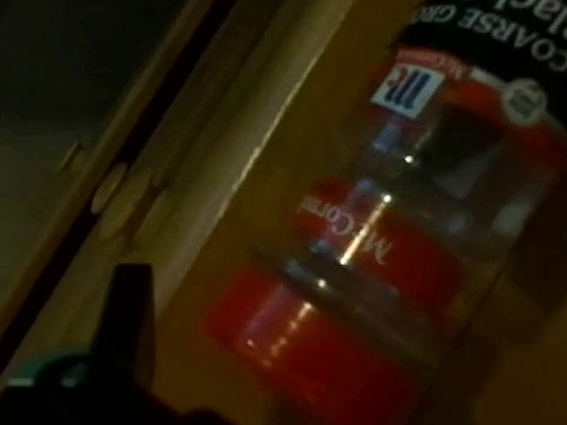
Quick one: the spot at x=496, y=423 or the black-and-red pepper label at x=515, y=31, which is farther out from the camera?
The spot at x=496, y=423
So which is further, the spot at x=69, y=37 or the red container at x=453, y=164?
The spot at x=69, y=37
How far does the camera sit from the spot at x=504, y=18? Roughly is fine.
7 inches
At what distance from the camera does the spot at x=441, y=112 appear? Roughly is fine.
7 inches
At what distance from the camera does the spot at x=462, y=145 appear? Roughly is fine.
7 inches
Who is nearer to the camera, the spot at x=460, y=291 or the spot at x=267, y=224?
The spot at x=460, y=291
The spot at x=460, y=291 is how far from the red container at x=453, y=164? Roughly is fine.
1 inch
Can you measure the spot at x=462, y=145 to the black-and-red pepper label at x=515, y=31? Roughly is fine.
1 inch
